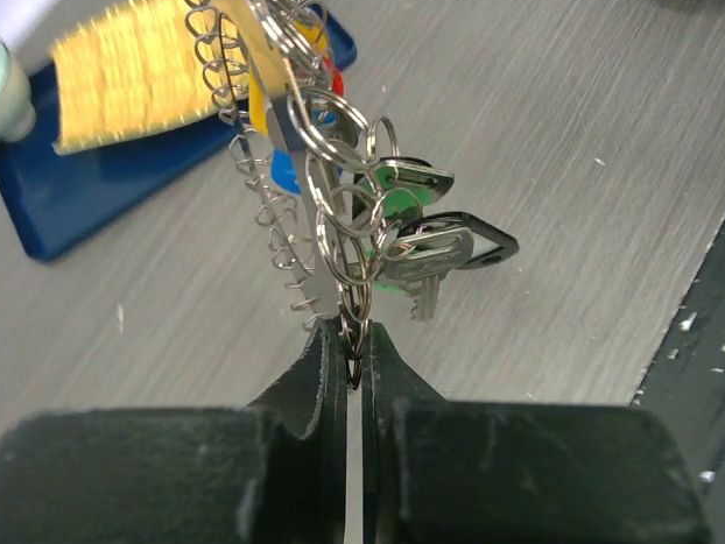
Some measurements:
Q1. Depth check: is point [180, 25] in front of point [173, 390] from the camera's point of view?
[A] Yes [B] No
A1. B

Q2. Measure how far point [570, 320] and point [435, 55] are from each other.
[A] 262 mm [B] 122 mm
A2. A

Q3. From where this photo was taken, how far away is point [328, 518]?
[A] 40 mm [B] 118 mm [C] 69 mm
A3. C

